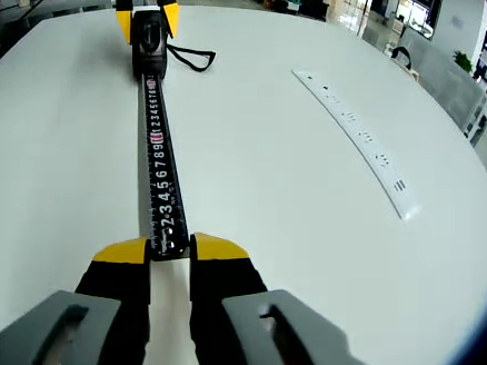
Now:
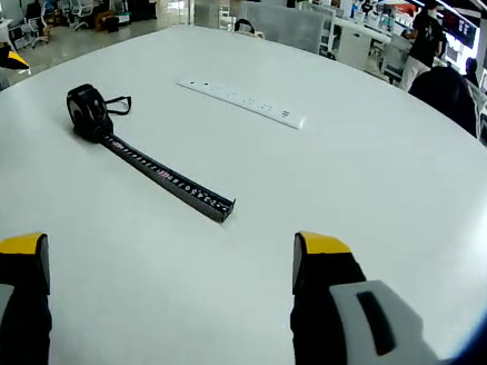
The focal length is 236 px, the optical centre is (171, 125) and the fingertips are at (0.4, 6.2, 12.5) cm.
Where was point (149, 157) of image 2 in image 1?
[165, 113]
